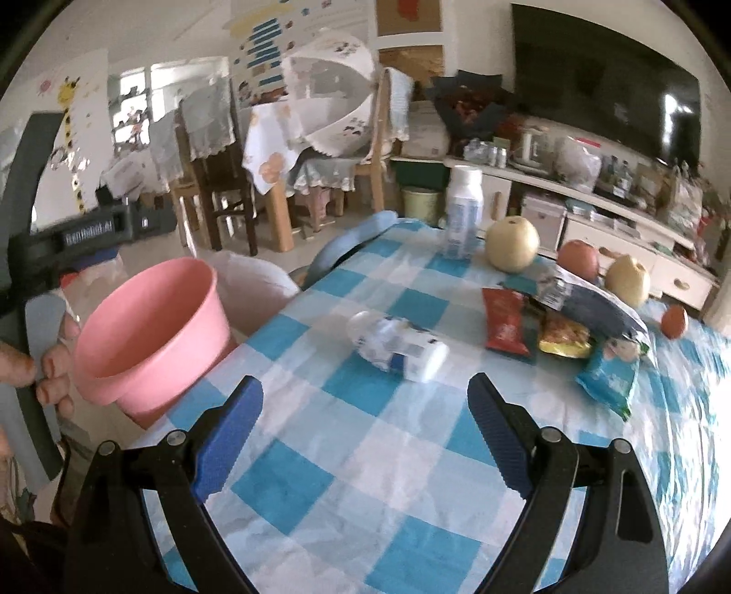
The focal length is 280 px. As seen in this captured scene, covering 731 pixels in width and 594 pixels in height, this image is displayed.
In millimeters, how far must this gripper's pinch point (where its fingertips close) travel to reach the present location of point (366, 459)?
87

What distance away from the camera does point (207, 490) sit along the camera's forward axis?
0.195 feet

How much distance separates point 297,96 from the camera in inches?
37.34

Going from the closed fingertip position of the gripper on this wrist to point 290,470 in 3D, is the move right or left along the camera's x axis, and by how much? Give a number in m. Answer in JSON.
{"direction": "left", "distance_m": 0.055}

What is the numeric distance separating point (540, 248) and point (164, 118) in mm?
2093

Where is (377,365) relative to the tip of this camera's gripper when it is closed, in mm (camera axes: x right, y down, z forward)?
(7, 15, 99)

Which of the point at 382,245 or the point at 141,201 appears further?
the point at 141,201

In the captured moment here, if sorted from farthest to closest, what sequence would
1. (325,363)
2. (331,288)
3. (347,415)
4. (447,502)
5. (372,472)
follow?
(331,288), (325,363), (347,415), (372,472), (447,502)

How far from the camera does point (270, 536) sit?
0.412 feet

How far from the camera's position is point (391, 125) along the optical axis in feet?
3.757

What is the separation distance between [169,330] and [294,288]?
215mm

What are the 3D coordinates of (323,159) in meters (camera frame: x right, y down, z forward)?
(-0.223, -0.725, 1.284)

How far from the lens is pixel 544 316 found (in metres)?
0.243

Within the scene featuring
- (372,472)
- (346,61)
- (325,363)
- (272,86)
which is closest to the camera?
(372,472)

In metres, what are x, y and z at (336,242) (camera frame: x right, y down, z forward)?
(-0.047, -0.091, 0.417)

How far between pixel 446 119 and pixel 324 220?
38.06 inches

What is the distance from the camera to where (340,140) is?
115.4 cm

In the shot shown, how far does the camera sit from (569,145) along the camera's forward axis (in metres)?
0.857

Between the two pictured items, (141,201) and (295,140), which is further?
(141,201)

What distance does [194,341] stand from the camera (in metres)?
0.222

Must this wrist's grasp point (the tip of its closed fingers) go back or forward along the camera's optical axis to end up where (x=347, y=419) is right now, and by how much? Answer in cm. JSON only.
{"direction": "forward", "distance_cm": 7.3}

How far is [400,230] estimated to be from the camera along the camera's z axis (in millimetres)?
484

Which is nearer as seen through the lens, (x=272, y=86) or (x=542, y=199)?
(x=542, y=199)

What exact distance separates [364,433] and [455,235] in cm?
29.2

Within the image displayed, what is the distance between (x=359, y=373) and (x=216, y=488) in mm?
179

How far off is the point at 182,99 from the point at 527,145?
5.511 ft

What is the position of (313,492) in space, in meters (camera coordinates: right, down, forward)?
(-0.036, 0.127, 0.154)
